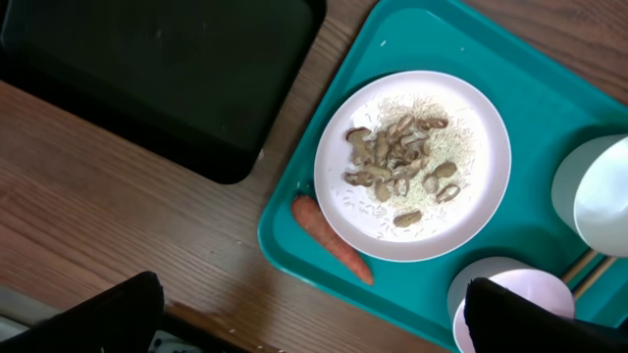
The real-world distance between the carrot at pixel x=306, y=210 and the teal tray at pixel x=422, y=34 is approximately 0.193 m.
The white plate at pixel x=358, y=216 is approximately 0.184 m in width.
